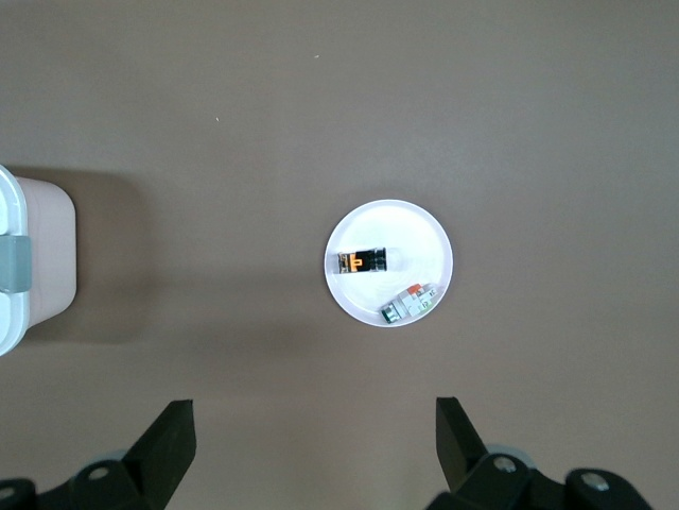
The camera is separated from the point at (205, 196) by 599 millimeters.
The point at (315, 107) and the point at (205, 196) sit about 204 millimeters from each other.
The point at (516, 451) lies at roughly 633 millimeters from the camera.
